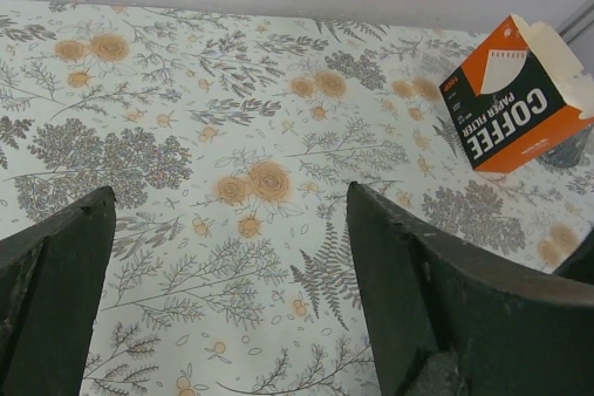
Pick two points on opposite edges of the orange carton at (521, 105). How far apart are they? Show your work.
Actual size ≈ 14.4 cm
Opposite edges: (483, 42), (548, 149)
Apparent size = √((548 - 483)² + (149 - 42)²) = 125 px
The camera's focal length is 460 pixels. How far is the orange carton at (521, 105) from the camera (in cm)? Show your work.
Depth = focal length × actual size / apparent size = 460 × 14.4 / 125 = 53.0 cm
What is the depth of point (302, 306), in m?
0.39
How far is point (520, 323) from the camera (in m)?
0.06
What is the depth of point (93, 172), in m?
0.40
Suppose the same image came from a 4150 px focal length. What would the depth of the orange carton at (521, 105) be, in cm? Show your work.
Depth = focal length × actual size / apparent size = 4150 × 14.4 / 125 = 478.1 cm
